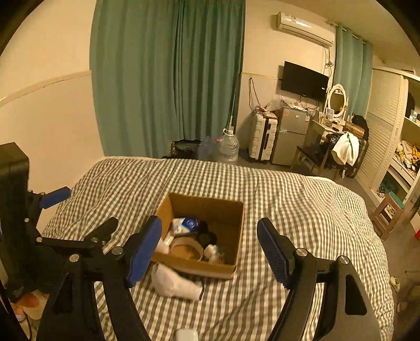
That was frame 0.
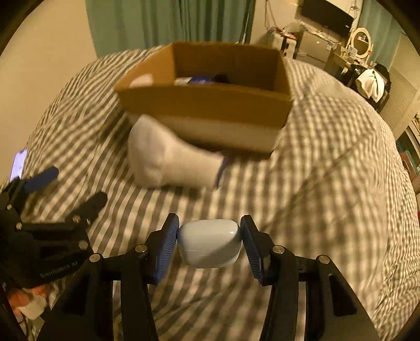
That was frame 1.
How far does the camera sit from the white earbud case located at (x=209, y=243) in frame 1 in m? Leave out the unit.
0.102
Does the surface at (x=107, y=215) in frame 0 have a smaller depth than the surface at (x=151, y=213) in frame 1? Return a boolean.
false
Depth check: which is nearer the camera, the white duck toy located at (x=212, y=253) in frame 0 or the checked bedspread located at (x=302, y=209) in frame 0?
white duck toy
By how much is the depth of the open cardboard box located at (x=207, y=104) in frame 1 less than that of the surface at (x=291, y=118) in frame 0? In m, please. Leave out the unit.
1.589
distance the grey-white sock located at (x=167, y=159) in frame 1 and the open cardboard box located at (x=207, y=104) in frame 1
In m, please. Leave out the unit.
0.074
